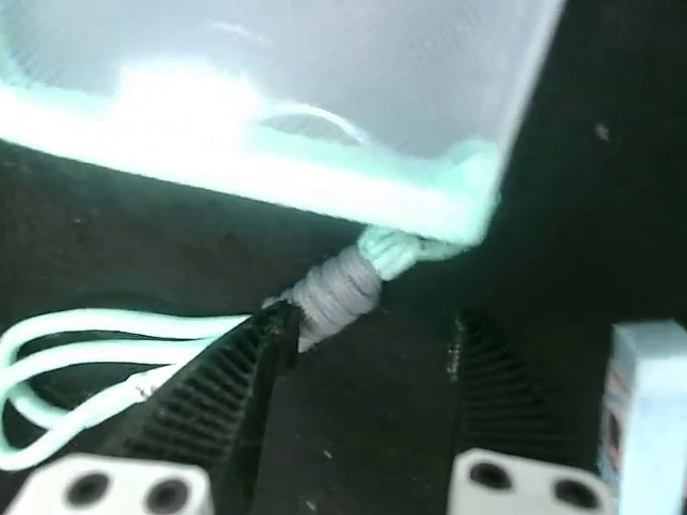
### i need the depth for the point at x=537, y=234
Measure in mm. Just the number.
119

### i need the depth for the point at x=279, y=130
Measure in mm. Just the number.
113

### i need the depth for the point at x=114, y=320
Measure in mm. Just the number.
138

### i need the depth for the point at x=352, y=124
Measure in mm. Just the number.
112

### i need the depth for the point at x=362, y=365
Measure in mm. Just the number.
140

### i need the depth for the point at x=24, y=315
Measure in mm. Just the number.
143

